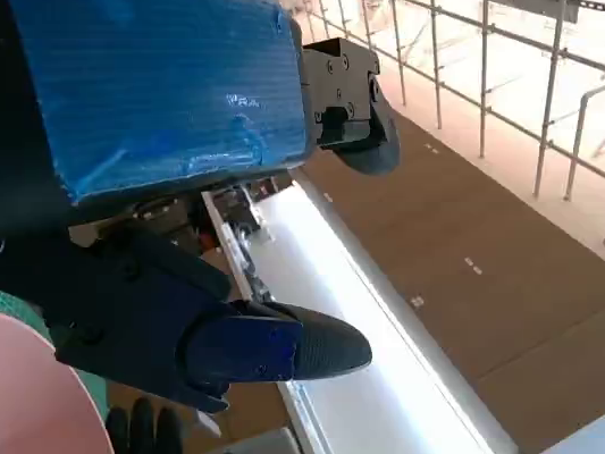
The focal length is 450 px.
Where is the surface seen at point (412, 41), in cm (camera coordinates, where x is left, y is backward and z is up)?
(-94.5, -382.6, 158.8)

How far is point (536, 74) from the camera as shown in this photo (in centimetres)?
288.5

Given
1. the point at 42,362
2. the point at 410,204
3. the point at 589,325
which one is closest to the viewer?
the point at 42,362

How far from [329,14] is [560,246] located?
3712 mm

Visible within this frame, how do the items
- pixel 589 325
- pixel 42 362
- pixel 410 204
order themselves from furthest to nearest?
pixel 410 204, pixel 589 325, pixel 42 362

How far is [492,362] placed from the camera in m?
1.870

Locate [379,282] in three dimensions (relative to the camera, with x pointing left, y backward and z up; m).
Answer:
(-0.426, -2.441, -0.305)

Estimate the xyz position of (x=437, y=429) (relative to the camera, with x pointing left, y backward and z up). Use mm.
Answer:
(-595, -1910, -893)

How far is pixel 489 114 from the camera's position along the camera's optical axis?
3327 mm

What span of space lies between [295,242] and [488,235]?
48.44 inches

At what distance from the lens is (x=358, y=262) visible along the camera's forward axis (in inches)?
101.58

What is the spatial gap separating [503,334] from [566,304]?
317 mm

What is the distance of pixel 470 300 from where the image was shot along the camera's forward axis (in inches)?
83.21

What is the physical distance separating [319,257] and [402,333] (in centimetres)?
82.4

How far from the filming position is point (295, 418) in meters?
1.715

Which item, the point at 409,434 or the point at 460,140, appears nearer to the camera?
the point at 409,434

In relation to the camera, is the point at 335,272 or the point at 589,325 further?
the point at 335,272

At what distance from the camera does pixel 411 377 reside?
2113 millimetres

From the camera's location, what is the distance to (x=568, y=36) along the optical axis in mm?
2627

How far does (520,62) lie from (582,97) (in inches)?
21.53

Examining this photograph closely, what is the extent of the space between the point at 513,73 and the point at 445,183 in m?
1.027

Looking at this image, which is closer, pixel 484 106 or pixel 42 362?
pixel 42 362

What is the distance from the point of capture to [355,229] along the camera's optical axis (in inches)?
105.80
